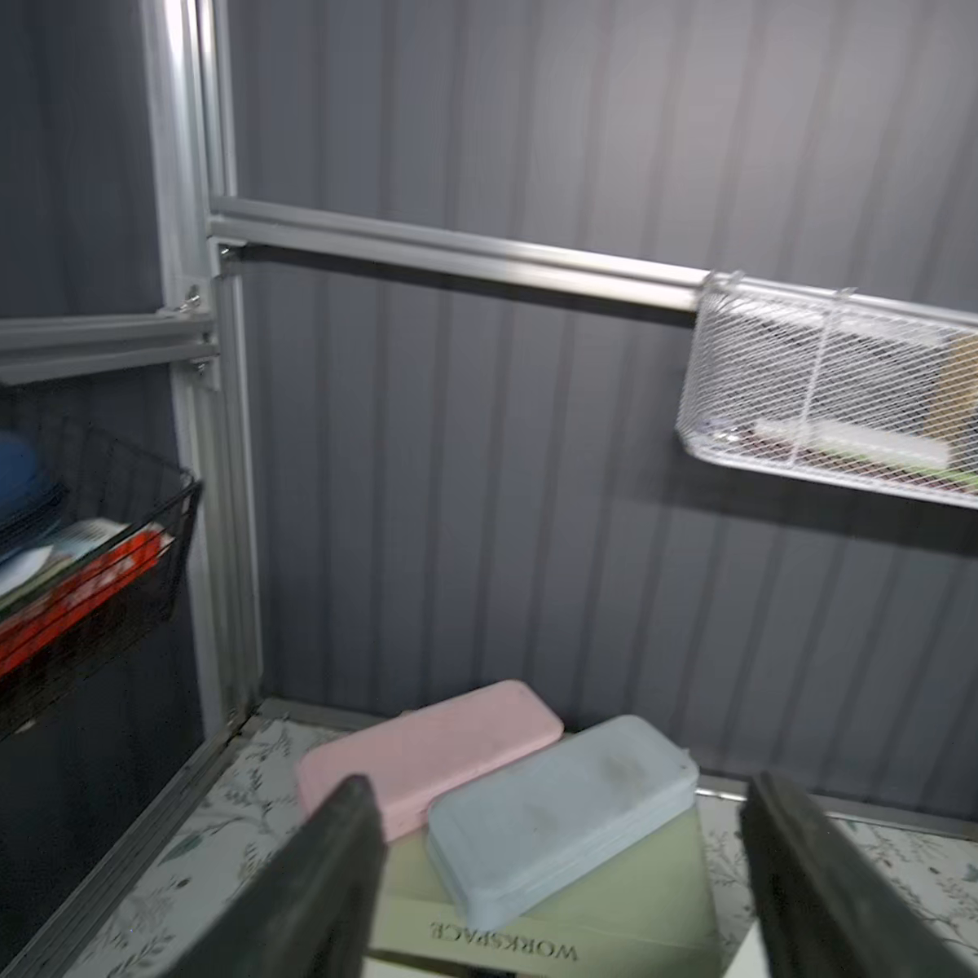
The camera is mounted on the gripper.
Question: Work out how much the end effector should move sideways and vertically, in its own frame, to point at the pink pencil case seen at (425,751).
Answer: Left by 4.1 in and down by 11.1 in.

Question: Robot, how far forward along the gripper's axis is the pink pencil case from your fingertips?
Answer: 9.3 in.

